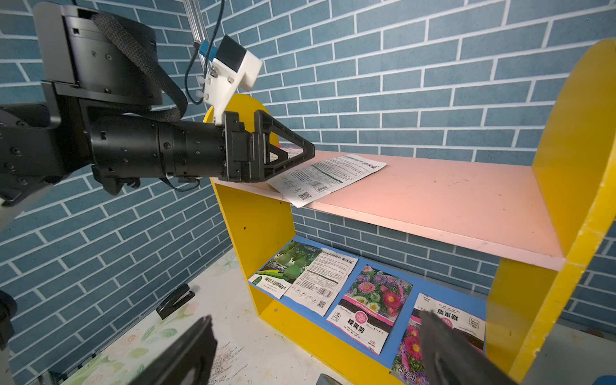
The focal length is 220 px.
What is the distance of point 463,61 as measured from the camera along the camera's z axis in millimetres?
437

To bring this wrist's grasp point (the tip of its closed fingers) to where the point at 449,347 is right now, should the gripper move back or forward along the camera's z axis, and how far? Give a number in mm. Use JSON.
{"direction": "back", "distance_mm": 28}

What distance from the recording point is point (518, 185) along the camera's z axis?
0.915ft

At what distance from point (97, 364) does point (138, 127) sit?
2.380 feet

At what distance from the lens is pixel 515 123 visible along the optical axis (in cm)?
43.3

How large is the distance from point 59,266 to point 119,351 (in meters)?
0.262

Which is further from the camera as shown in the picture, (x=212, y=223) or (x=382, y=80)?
(x=212, y=223)

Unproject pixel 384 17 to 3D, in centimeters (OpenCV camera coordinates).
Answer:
(16.0, -36.7, 46.8)

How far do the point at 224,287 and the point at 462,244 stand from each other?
2.388 feet

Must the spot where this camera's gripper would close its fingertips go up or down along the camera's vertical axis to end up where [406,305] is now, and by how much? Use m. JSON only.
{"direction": "down", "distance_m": 0.151}

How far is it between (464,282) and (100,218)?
105.7 centimetres

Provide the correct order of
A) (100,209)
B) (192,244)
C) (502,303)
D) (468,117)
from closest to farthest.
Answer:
1. (502,303)
2. (468,117)
3. (100,209)
4. (192,244)

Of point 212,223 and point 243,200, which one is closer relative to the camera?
point 243,200

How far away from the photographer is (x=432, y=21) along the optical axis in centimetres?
43.4

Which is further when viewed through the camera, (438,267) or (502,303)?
(438,267)

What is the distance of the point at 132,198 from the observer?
665 millimetres

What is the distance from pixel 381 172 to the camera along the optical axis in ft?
1.185

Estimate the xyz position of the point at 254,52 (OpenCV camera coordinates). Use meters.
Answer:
(-0.177, -0.431, 0.679)

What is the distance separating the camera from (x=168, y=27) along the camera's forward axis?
67.6cm

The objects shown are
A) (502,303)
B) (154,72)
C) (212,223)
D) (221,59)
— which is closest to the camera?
(154,72)

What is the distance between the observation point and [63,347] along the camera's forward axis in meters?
0.588

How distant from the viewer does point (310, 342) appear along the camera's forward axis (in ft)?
1.782

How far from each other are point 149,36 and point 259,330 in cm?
61.9

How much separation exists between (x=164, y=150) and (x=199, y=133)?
35mm

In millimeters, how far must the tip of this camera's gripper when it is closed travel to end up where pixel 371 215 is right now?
176

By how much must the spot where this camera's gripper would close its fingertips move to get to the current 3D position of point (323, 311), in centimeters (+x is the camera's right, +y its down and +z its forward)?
(2.6, 16.7, 35.6)

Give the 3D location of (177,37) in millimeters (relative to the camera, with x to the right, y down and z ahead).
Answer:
(-434, -490, 701)
